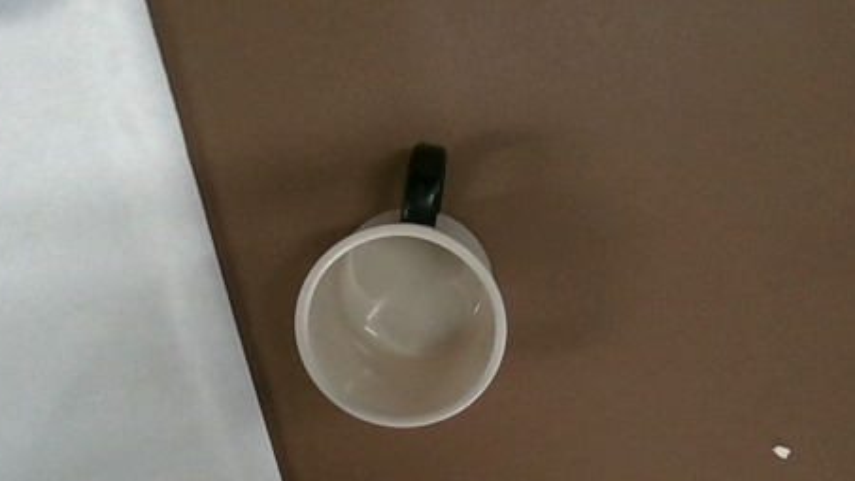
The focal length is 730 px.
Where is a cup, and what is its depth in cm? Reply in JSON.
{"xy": [399, 306], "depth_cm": 41.4}
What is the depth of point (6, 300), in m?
0.408
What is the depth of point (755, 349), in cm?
42.5
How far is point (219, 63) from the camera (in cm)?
37.3
